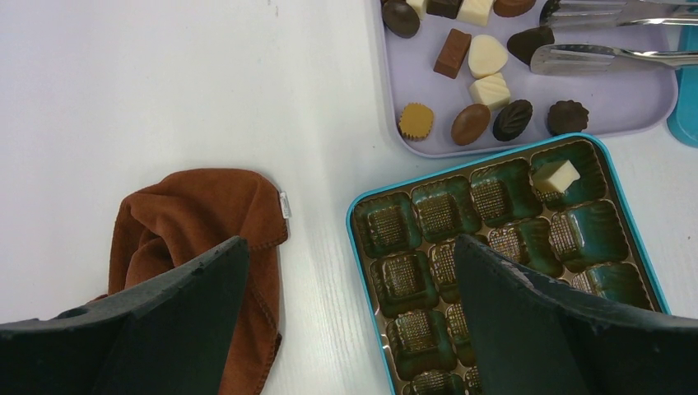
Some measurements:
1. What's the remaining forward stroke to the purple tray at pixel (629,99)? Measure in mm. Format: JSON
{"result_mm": 161}
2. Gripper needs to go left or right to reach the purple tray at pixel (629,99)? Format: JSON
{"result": "right"}
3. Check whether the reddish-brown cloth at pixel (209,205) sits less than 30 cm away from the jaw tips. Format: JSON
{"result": true}
